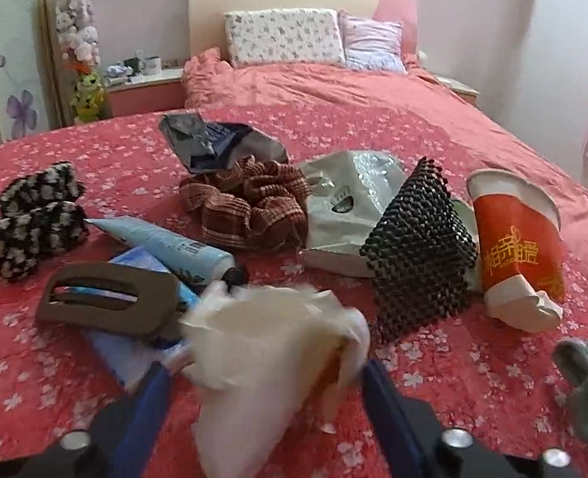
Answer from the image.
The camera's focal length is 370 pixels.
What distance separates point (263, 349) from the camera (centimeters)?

Maybe 11.3 centimeters.

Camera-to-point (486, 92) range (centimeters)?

I'd say 267.7 centimeters.

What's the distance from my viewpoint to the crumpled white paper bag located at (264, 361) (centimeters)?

11.1 centimeters from the camera.

